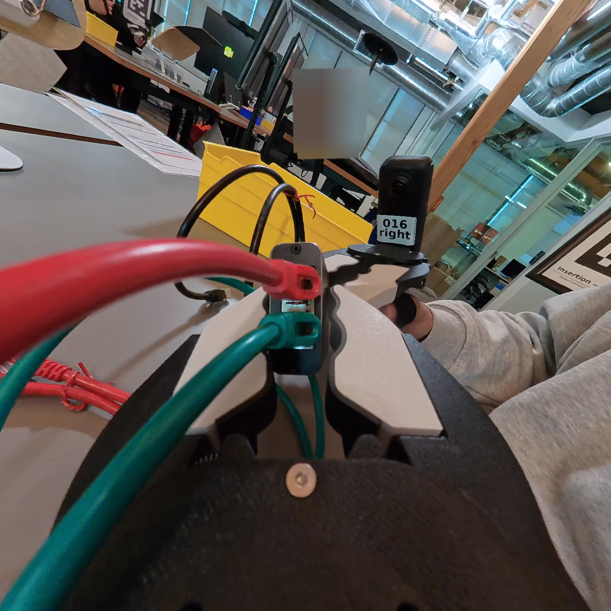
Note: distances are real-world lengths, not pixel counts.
### How much distance lies between pixel <109, 45> and pixel <424, 180>, point to point?
Looks like 9.1 ft.

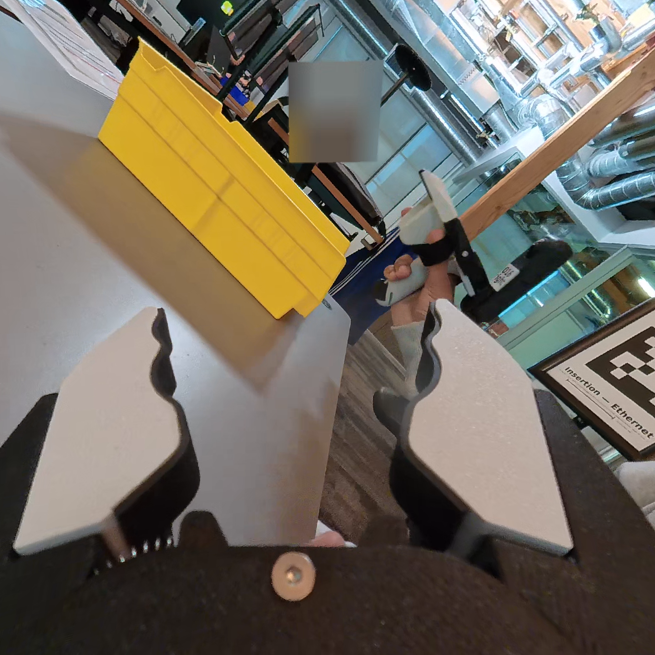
### How much distance lies between pixel <417, 80> and pixel <272, 194>, point to point?
Looks like 11.0 ft.

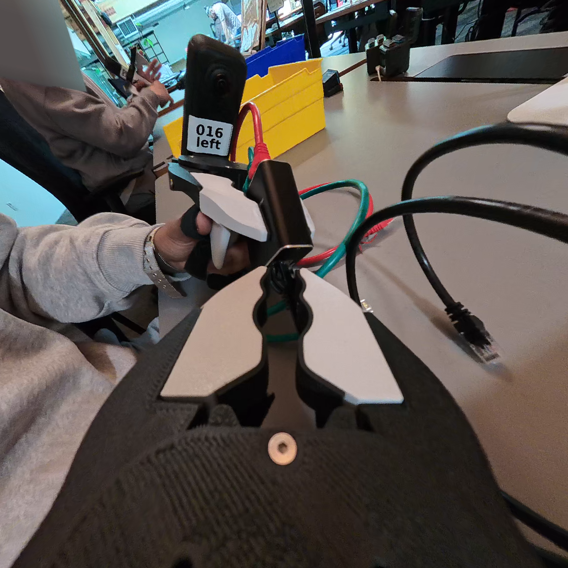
### How much distance lies between pixel <138, 33> and pixel <79, 359>, point to point?
Looks like 22.5 ft.

